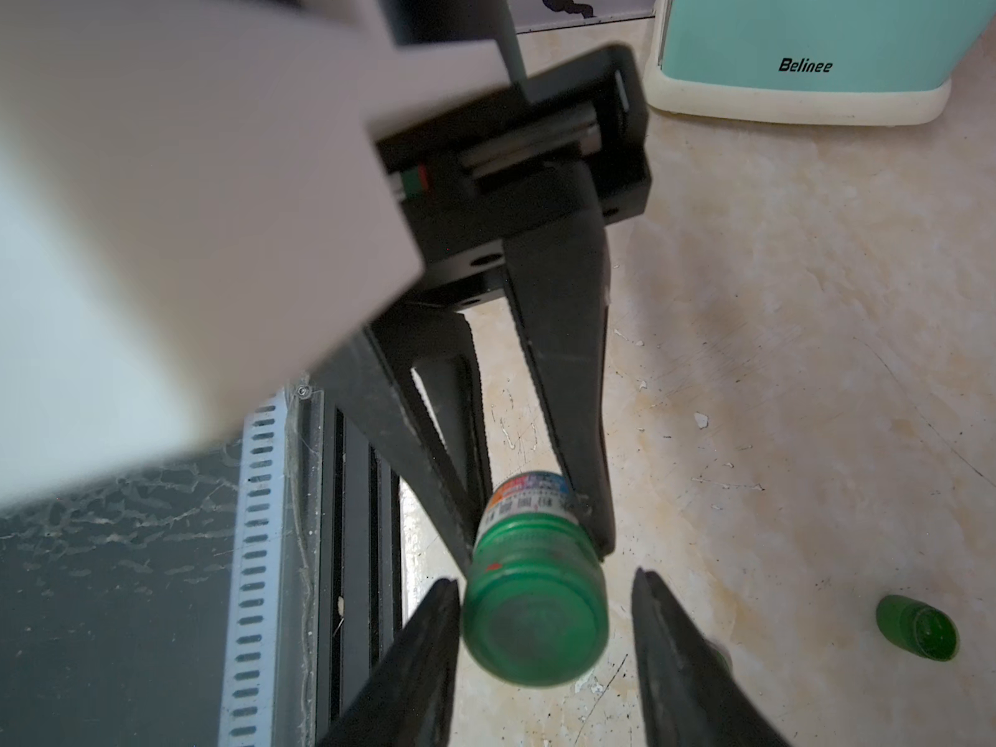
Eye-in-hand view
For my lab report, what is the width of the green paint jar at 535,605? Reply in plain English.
The green paint jar at 535,605 measures 3.0 cm across.
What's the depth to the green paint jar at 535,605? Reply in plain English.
In camera coordinates, the green paint jar at 535,605 has a depth of 9.0 cm.
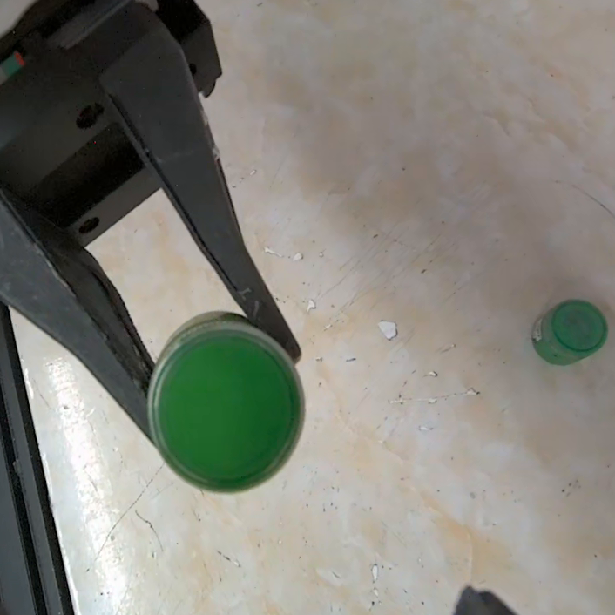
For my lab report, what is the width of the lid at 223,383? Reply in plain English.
The lid at 223,383 measures 3.2 cm across.
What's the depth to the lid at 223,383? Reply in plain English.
In camera coordinates, the lid at 223,383 has a depth of 12.1 cm.
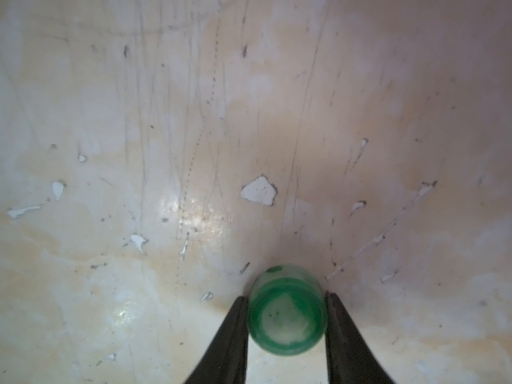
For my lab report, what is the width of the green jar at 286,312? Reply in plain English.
The green jar at 286,312 measures 3.1 cm across.
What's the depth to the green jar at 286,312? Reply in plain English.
In camera coordinates, the green jar at 286,312 has a depth of 8.4 cm.
